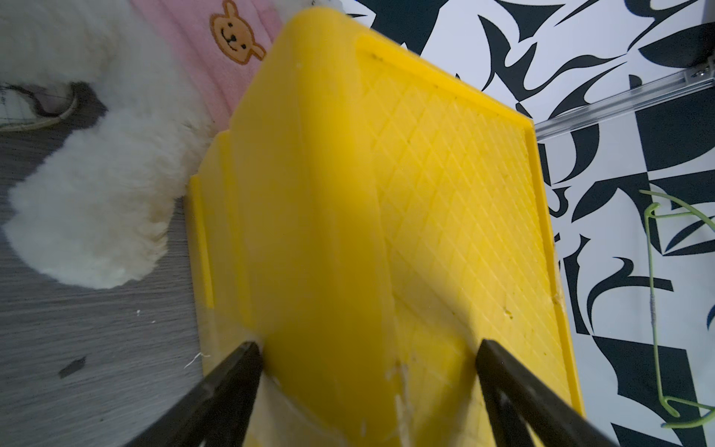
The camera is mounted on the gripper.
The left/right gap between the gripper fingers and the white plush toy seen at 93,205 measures 0.148 meters to the left.
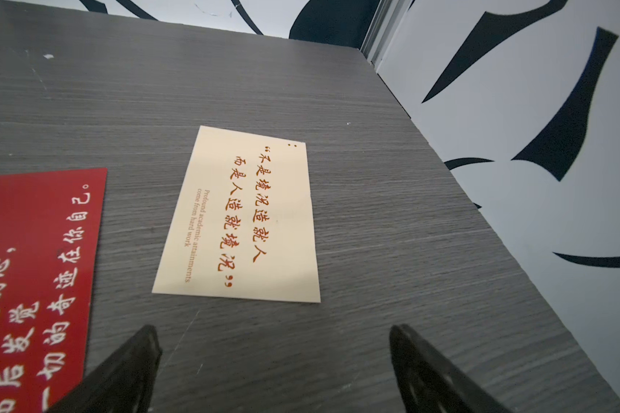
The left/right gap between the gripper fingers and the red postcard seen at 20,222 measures 0.155 meters to the left.
